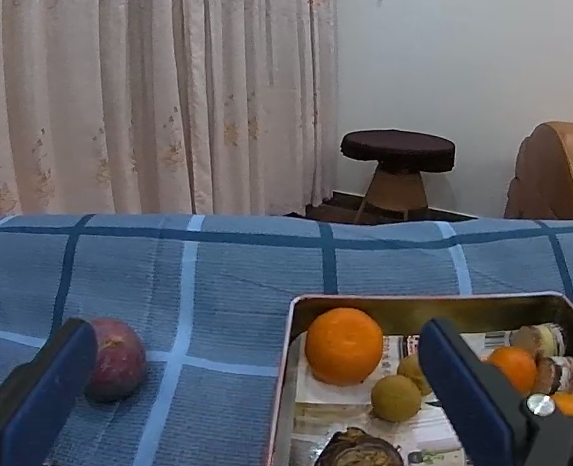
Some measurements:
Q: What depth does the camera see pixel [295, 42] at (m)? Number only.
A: 1.9
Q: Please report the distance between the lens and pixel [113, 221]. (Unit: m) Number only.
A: 0.3
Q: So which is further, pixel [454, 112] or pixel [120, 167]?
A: pixel [454, 112]
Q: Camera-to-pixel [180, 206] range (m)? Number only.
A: 1.4
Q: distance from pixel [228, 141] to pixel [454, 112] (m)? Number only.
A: 1.4
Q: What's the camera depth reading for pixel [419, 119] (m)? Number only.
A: 2.3
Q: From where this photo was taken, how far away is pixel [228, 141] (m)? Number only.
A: 1.7
